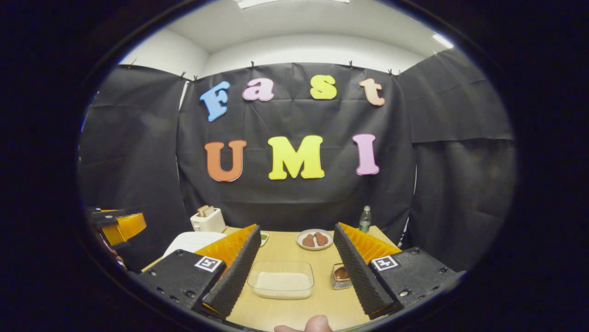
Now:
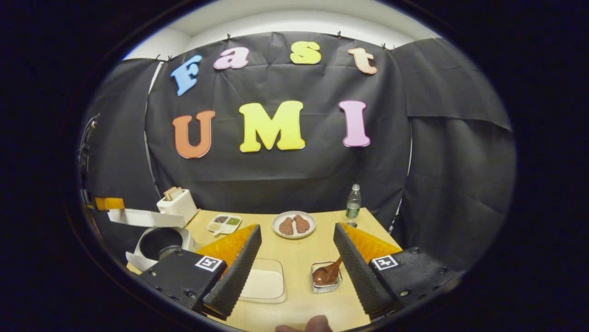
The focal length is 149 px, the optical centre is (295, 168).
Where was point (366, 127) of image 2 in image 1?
[375, 157]
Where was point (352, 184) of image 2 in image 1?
[364, 205]
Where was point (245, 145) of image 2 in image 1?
[273, 173]
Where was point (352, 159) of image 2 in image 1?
[364, 185]
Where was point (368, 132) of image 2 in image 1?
[377, 161]
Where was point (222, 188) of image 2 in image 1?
[251, 209]
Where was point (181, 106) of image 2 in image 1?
[212, 132]
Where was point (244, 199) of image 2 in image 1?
[270, 219]
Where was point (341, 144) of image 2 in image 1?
[355, 173]
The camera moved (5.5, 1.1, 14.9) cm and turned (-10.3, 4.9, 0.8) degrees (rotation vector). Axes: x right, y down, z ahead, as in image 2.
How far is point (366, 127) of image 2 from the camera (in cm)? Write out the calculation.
In image 1: (375, 157)
Lens distortion: too large to triangulate
Depth by eye ≈ 79.8 cm
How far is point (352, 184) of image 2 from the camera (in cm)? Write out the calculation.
In image 1: (364, 205)
Lens distortion: too large to triangulate
Depth by eye ≈ 85.9 cm
